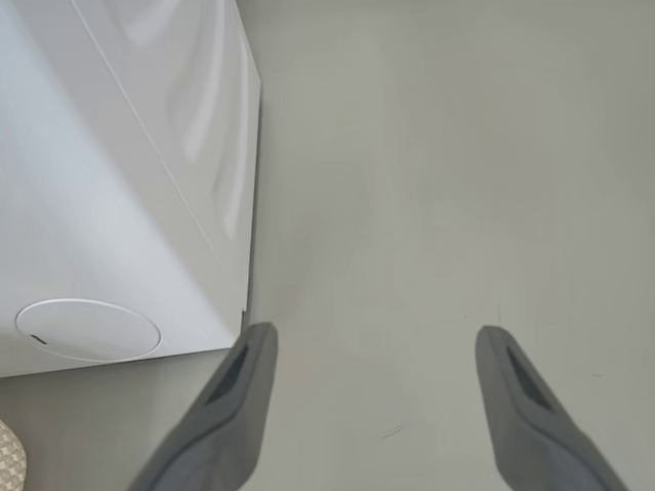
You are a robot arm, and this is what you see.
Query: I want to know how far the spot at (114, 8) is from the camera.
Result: 29.5 cm.
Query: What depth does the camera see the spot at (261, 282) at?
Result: 50.2 cm.
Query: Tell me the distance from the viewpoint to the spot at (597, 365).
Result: 38.1 cm.
